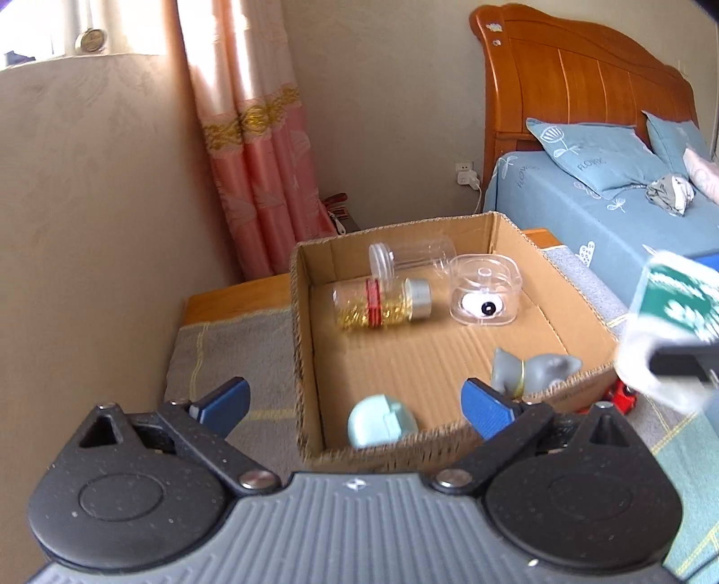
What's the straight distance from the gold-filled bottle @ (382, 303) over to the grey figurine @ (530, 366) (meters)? 0.147
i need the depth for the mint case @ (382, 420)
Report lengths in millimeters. 232
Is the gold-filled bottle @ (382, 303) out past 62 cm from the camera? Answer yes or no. no
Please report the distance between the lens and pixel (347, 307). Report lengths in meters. 0.312
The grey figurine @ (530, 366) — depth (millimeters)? 227
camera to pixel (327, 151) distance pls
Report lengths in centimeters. 119.9
